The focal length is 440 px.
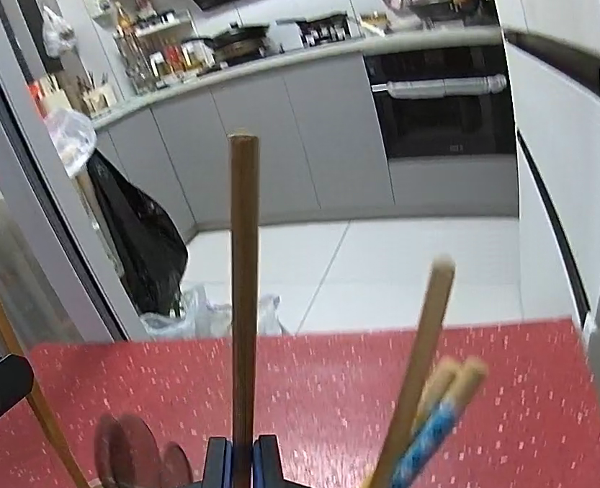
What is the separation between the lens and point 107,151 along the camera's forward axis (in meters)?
1.85

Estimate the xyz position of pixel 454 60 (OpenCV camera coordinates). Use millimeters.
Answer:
(589, -707, 1505)

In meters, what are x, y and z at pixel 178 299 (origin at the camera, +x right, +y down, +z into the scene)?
(-0.260, 0.116, 0.926)

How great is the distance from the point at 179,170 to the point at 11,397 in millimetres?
2102

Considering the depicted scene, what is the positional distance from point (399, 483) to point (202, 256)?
78.19 inches

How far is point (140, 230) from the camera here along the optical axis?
90.0 cm

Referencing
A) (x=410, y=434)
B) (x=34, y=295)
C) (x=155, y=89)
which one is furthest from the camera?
(x=155, y=89)

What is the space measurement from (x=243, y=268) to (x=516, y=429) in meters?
0.32

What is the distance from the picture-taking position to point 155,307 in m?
0.88

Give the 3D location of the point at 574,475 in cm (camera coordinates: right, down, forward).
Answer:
(21.4, 15.4, 25.3)

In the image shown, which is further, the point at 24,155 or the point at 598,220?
the point at 24,155

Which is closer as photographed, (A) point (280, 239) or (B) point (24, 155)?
(B) point (24, 155)

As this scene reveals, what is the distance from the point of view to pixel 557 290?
25.44 inches

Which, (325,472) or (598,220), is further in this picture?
(598,220)

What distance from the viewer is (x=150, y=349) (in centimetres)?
53.2

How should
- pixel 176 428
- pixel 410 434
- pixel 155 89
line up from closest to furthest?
pixel 410 434 → pixel 176 428 → pixel 155 89

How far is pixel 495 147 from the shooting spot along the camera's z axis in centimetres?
160.4

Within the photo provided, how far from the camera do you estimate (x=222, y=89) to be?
185.8 cm

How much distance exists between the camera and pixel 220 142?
199.6 cm

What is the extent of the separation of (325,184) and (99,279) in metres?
1.47

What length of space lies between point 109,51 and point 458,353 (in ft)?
7.60

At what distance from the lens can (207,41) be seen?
1.93 meters

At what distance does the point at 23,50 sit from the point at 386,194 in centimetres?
198.9
